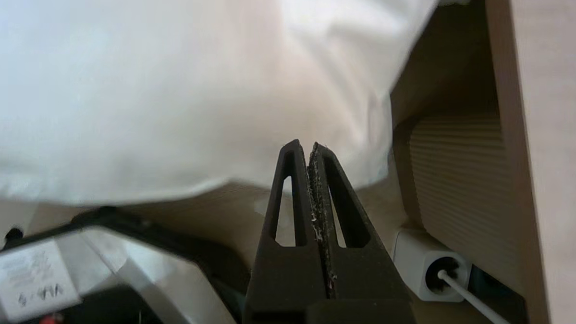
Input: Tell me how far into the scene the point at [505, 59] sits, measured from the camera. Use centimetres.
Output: 19 centimetres
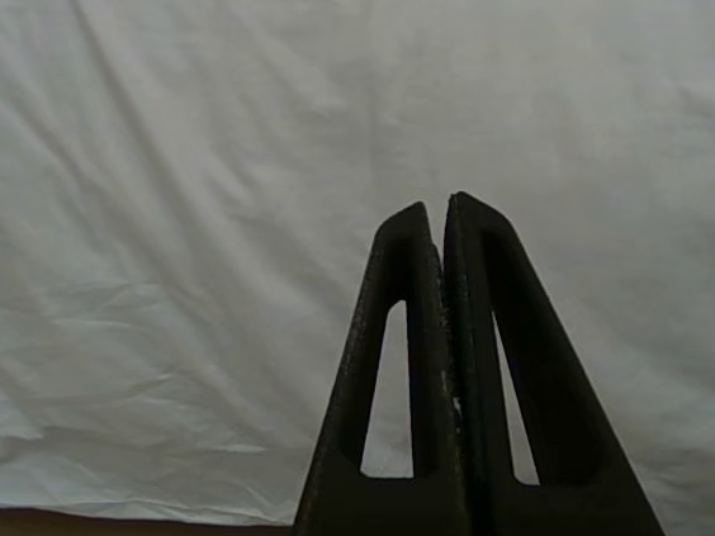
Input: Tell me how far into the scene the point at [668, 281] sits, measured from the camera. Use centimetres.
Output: 47 centimetres
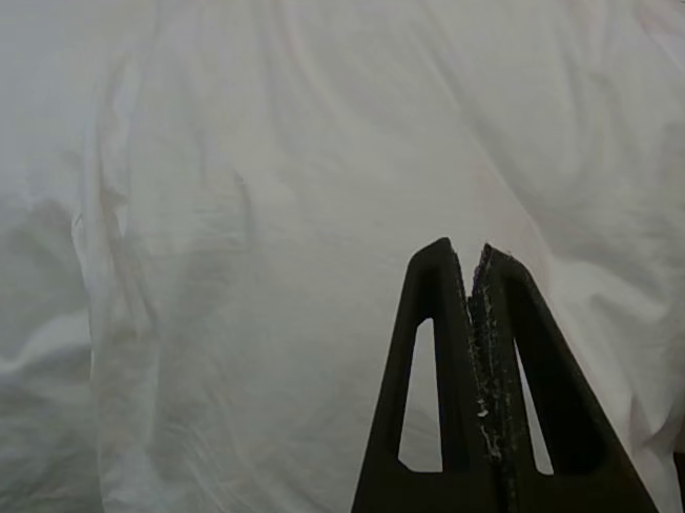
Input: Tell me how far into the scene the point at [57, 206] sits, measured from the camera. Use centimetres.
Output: 44 centimetres
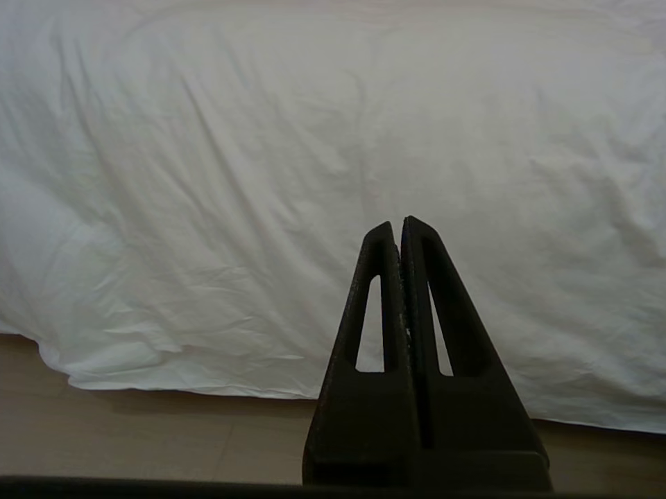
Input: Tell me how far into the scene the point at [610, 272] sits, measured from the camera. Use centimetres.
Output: 45 centimetres
